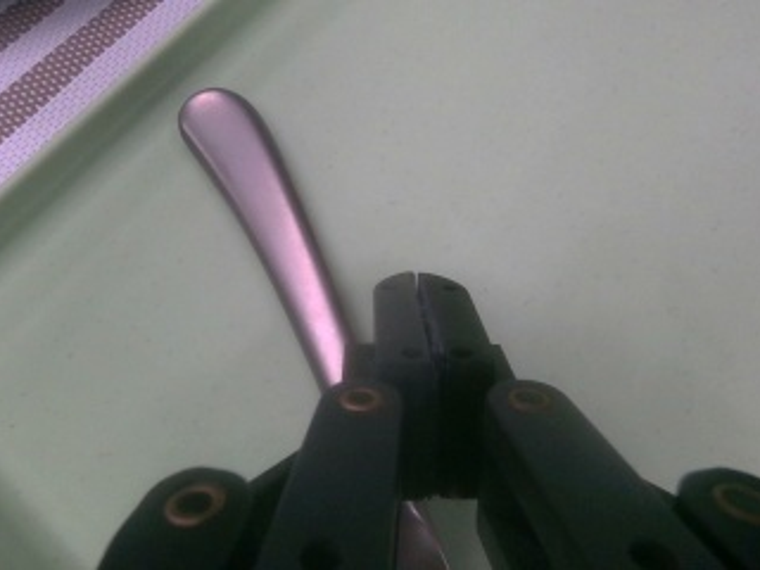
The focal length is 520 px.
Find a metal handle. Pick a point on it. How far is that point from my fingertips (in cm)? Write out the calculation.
Where the fingertips would meet: pixel (409, 319), depth ~ 11.4 cm
Metal handle: pixel (267, 219), depth ~ 12.1 cm
Ahead = object depth - fingertip depth = 12.1 - 11.4 = 0.7 cm
Right of the fingertips ~ -3.3 cm
Down from the fingertips ~ -2.3 cm
Total distance = sqrt(ahead**2 + right**2 + down**2) = sqrt(0.7**2 + (-3.3)**2 + (-2.3)**2) = 4.1 cm
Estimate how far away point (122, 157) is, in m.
0.126
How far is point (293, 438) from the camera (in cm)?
11.1
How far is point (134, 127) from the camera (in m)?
0.126
